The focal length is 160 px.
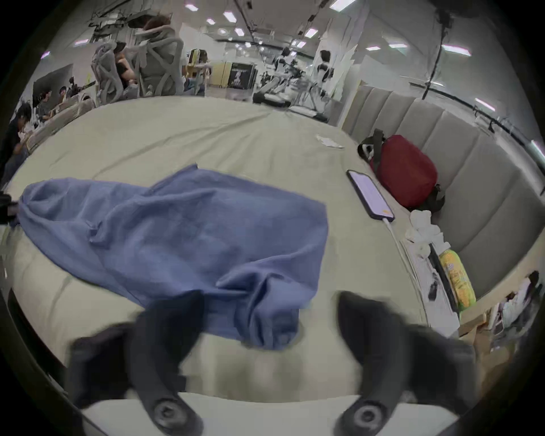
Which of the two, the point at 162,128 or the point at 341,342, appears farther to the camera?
the point at 162,128

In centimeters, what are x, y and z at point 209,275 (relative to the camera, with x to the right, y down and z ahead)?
(-4.9, 4.4, 11.3)

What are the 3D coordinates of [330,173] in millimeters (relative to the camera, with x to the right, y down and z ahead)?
(132, -101, 343)

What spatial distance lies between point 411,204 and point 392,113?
439mm

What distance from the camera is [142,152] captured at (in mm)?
229

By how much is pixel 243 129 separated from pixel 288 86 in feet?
11.764

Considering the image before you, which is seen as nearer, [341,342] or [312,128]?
[341,342]

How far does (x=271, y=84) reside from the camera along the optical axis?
271.0cm

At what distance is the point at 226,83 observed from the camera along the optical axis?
189.41 inches

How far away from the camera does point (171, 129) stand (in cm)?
31.7

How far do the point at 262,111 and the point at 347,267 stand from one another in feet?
2.393

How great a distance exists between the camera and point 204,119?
1.342ft

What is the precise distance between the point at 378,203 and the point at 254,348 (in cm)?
34.2

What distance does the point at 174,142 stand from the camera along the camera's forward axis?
276mm

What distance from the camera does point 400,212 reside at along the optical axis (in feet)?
1.072

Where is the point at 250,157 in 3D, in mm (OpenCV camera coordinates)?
(-42, -116, 294)

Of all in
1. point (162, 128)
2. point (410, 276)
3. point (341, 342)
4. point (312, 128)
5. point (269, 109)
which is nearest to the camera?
point (341, 342)

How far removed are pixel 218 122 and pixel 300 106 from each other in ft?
9.068

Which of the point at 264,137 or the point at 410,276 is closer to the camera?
the point at 410,276

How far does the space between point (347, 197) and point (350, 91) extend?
3.086m

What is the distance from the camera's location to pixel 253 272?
117 millimetres

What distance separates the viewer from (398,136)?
0.361 m

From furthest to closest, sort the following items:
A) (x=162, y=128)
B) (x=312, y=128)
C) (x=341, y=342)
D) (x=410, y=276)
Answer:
(x=312, y=128) > (x=162, y=128) > (x=410, y=276) > (x=341, y=342)
